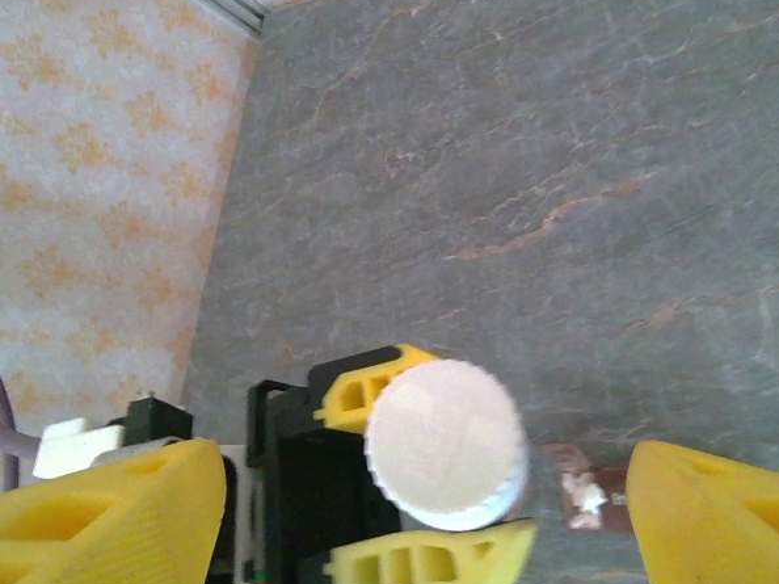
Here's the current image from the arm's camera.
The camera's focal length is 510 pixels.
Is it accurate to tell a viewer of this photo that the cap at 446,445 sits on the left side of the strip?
Yes
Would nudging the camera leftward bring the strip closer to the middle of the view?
No
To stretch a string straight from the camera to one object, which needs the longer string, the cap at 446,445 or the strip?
The strip
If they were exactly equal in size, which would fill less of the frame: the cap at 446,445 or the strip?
The strip
